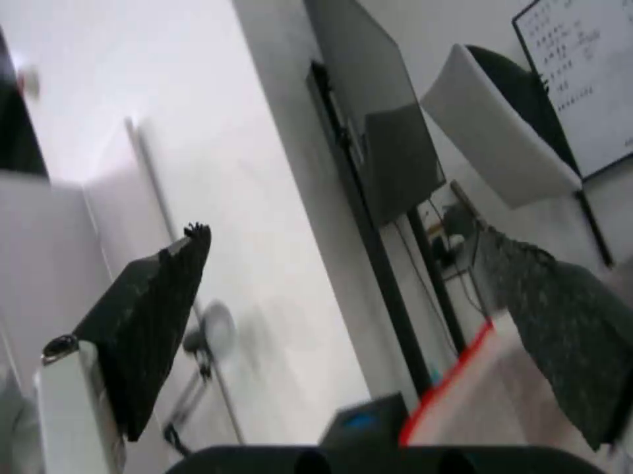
For the log: distance between point (x=607, y=209) and point (x=496, y=18)?
(a) 135 cm
(b) 62 cm
Answer: (a) 135 cm
I'd like to know the distance between point (x=525, y=61) and point (x=320, y=159).
(a) 120 cm
(b) 228 cm
(c) 33 cm
(d) 63 cm
Answer: (b) 228 cm
How far does point (x=320, y=159) lie from the point of view of this shot?
(a) 162 cm
(b) 100 cm
Answer: (b) 100 cm
In this photo, does point (x=583, y=338) lie less than 14 cm from the point the shot was taken from?
(a) No
(b) Yes
Answer: (b) Yes
